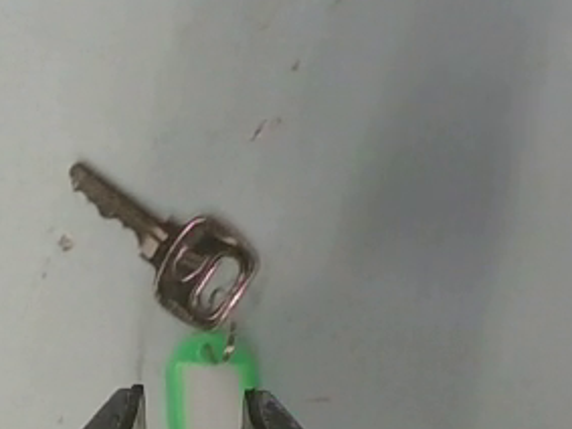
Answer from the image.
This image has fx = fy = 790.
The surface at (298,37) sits 17.9 cm from the camera.
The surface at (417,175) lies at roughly 17.2 cm from the camera.
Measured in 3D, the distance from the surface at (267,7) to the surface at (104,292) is 7.8 cm.
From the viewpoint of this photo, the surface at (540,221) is 16.4 cm away.
